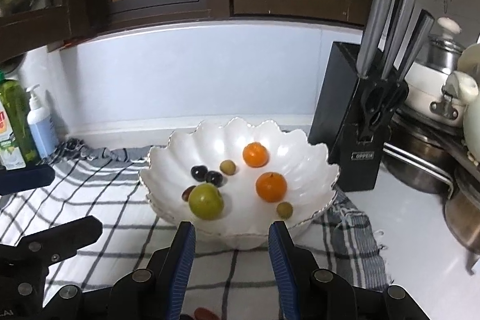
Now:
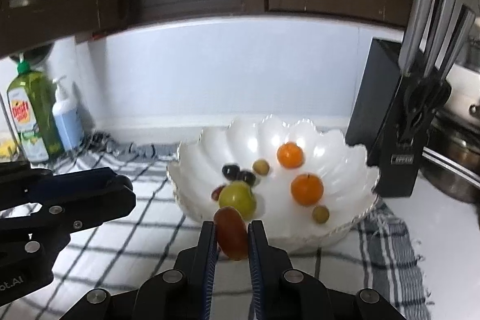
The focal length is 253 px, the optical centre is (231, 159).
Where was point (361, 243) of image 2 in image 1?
[324, 235]
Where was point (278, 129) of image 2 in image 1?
[243, 130]
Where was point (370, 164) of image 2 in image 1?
[330, 161]
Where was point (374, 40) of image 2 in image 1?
[335, 43]
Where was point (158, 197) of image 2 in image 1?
[132, 200]
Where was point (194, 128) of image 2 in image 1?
[164, 131]
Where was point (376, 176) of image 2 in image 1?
[336, 172]
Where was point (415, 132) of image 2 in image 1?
[374, 129]
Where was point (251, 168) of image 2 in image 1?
[218, 168]
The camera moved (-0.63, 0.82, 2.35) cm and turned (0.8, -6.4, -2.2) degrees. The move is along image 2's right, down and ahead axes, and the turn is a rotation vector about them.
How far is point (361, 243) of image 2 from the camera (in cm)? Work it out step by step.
In image 1: (324, 235)
Lens distortion: too large to triangulate
Depth ≈ 27.9 cm
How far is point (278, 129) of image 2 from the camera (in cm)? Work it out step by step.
In image 1: (243, 130)
Lens distortion: small
Corrected for the turn = (243, 130) rotated by (-0.8, 6.4, 2.2) degrees = (273, 134)
Disparity in x = 273 - 278 = -5 px, too small to triangulate
Depth ≈ 44.6 cm
